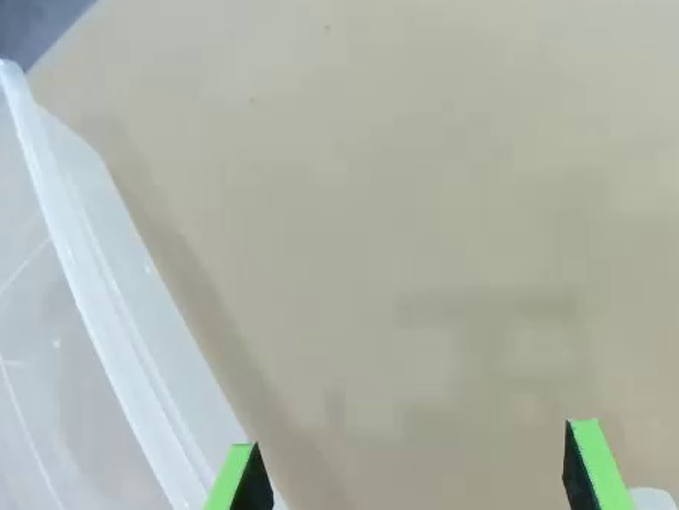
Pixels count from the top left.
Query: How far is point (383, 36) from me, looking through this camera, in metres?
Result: 0.279
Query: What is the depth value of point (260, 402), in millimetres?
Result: 258
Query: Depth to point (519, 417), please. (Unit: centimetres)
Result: 22.6
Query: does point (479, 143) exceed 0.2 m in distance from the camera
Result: yep
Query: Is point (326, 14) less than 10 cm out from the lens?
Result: nope
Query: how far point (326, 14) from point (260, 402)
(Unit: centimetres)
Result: 21.3
